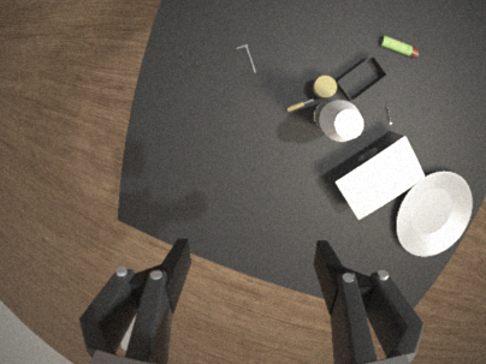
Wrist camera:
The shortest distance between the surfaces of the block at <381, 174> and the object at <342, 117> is 52 mm.
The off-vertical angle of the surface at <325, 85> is 90 deg.
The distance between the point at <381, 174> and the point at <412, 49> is 215 mm.
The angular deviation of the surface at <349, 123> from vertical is 90 deg.
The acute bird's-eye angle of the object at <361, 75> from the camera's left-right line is 40 deg.
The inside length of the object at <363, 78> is 72 mm.
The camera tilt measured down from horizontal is 69 deg.
